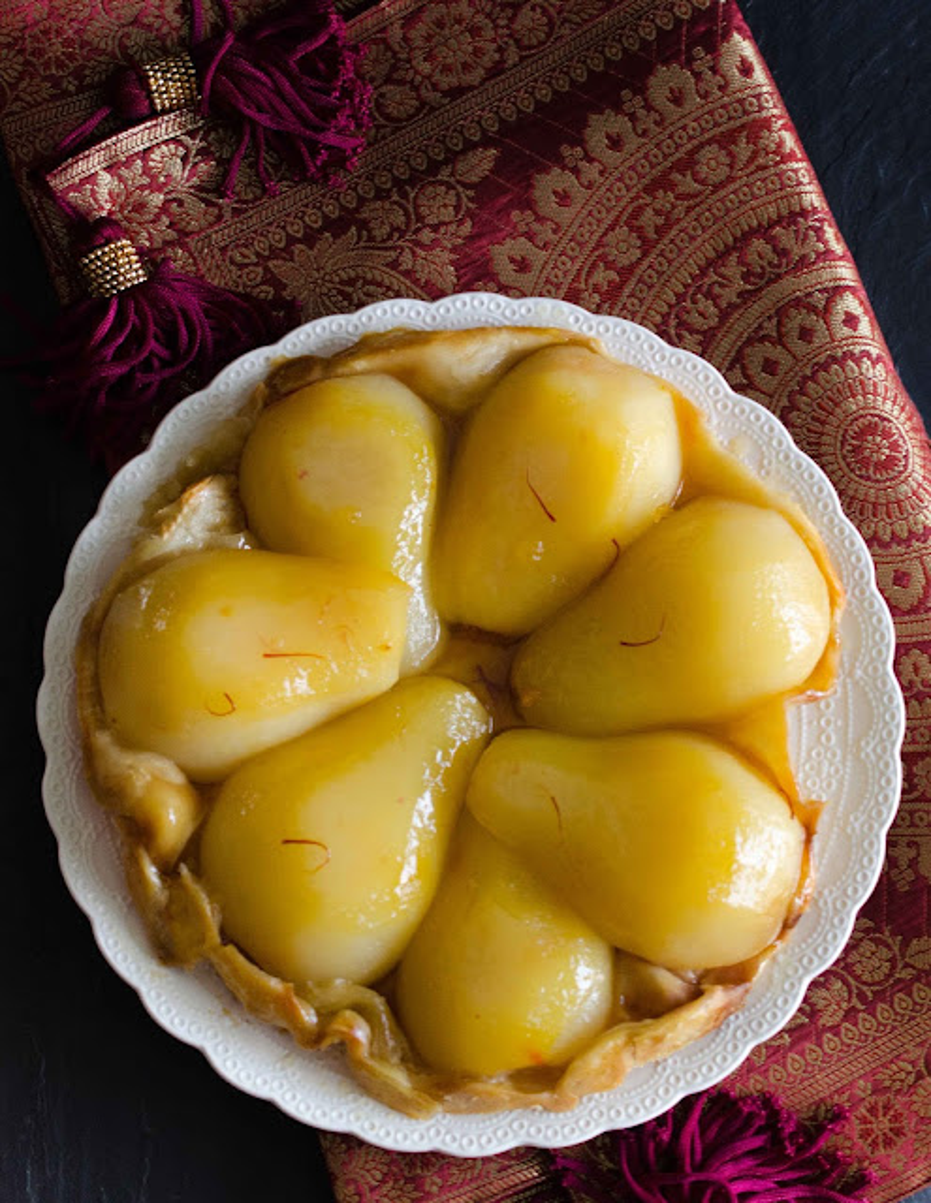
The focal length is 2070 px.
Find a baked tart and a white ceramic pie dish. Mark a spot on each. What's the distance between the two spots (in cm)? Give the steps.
Baked tart: pixel (467, 717), depth ~ 59.7 cm
White ceramic pie dish: pixel (820, 760), depth ~ 64.7 cm
Gap across the image ~ 11.2 cm
Depth gap = 64.7 - 59.7 = 5.0 cm
Straight-line distance = sqrt(gap across the image**2 + depth gap**2) = sqrt(11.2**2 + 5.0**2) = 12.3 cm
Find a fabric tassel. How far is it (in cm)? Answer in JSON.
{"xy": [138, 344], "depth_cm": 69.7}
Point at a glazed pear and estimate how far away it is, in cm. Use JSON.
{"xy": [649, 839], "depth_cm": 56.5}
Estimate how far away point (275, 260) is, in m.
0.720
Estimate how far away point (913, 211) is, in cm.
77.9
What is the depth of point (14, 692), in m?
0.705
